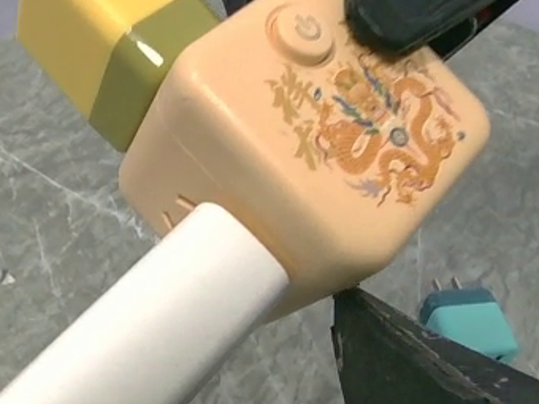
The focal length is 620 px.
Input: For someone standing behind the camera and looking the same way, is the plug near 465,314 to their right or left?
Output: right
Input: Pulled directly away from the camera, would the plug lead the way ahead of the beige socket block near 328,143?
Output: yes
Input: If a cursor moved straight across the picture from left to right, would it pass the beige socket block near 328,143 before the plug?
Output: yes
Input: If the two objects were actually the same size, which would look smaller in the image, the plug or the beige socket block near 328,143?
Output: the plug
